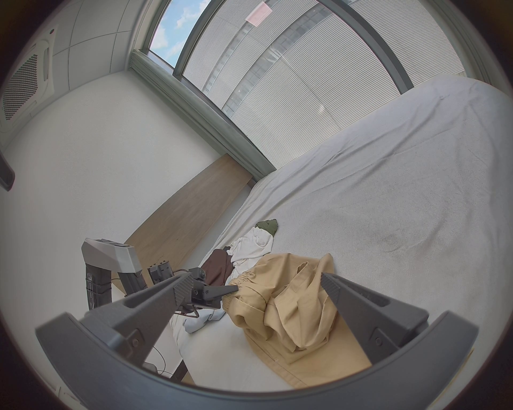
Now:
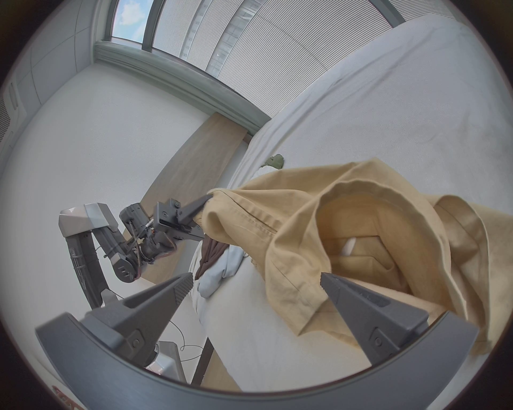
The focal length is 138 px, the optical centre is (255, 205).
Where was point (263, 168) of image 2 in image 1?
[259, 231]
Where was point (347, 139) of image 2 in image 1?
[330, 227]
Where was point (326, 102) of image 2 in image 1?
[323, 176]
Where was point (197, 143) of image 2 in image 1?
[204, 181]
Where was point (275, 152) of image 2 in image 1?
[272, 213]
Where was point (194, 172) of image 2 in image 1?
[197, 208]
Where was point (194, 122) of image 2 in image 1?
[206, 160]
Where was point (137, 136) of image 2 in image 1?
[150, 161]
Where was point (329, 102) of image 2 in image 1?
[326, 179]
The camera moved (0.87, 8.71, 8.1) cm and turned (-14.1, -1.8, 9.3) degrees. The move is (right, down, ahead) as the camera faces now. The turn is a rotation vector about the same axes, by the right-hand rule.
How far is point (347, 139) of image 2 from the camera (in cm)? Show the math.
Match in image 1: (330, 227)
Lens distortion: too large to triangulate
Depth by eye ~ 24.7 cm
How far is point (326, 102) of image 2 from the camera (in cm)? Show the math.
Match in image 1: (323, 176)
Lens distortion: too large to triangulate
Depth by eye ~ 40.1 cm
